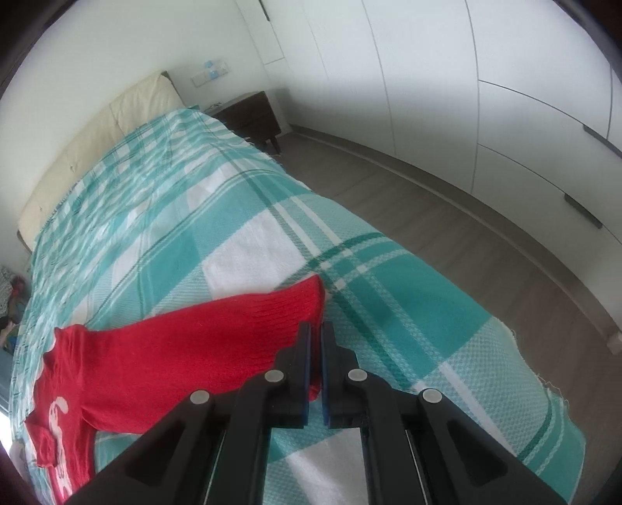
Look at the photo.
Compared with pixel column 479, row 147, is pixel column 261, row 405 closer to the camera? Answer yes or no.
Yes
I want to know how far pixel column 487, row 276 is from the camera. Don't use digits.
Sixty centimetres
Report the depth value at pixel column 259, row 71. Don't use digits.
One hundred twenty-four centimetres
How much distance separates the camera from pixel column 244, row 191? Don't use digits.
Twenty-two centimetres
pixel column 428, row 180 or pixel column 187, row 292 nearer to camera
Pixel column 187, row 292
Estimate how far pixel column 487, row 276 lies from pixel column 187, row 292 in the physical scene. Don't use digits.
Seventy-six centimetres
